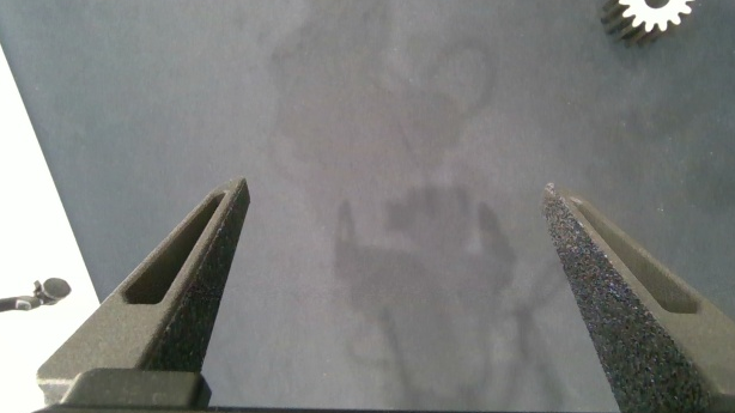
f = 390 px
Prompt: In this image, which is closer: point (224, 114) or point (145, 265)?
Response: point (145, 265)

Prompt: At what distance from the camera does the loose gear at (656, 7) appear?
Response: 9 inches

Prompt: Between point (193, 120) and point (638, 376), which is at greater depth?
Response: point (193, 120)

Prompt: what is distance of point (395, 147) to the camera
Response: 11 inches

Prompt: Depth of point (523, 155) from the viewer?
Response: 11 inches

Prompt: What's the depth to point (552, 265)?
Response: 11 inches

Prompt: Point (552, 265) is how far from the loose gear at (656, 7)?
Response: 7 inches

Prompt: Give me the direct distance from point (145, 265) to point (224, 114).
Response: 10 inches

